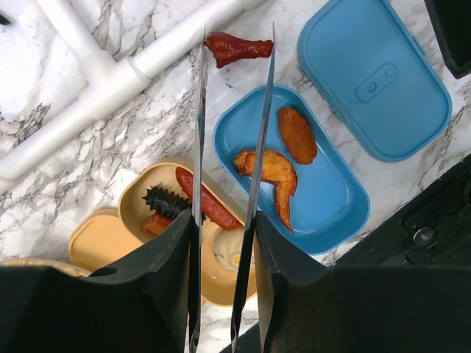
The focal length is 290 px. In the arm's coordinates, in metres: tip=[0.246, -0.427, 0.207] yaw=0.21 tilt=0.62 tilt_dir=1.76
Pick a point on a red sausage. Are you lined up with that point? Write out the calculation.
Red sausage: at (218, 213)
Where the gripper would land if it went straight down: (229, 156)
Offset right in the image ≈ -0.013 m
Offset up in the image ≈ -0.061 m
Image right, in the arm's axes = (cos(yaw), sin(yaw)) = (cos(0.21), sin(0.21)) = (0.978, 0.208)
Image up, in the arm's axes = (-sin(yaw), cos(yaw)) = (-0.208, 0.978)
Move = offset right × image right + offset up × image up = -0.013 × (0.978, 0.208) + (-0.061) × (-0.208, 0.978) = (0.000, -0.062) m
New position = tip + move = (0.246, -0.427) + (0.000, -0.062) = (0.246, -0.489) m
Length of the move = √(0.000² + (-0.062)²) = 0.062 m
Lined up (within 0.02 m)? 0.062 ≥ 0.02, so no
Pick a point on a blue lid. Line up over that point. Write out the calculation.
Blue lid: at (358, 54)
Where the gripper would land if it went straight down: (229, 156)
Offset right in the image ≈ 0.134 m
Offset up in the image ≈ 0.106 m
Image right, in the arm's axes = (cos(yaw), sin(yaw)) = (cos(0.21), sin(0.21)) = (0.978, 0.208)
Image up, in the arm's axes = (-sin(yaw), cos(yaw)) = (-0.208, 0.978)
Move = offset right × image right + offset up × image up = 0.134 × (0.978, 0.208) + 0.106 × (-0.208, 0.978) = (0.109, 0.132) m
New position = tip + move = (0.246, -0.427) + (0.109, 0.132) = (0.355, -0.295) m
Length of the move = √(0.109² + 0.132²) = 0.171 m
Lined up to begin with (within 0.02 m)? 0.171 ≥ 0.02, so no
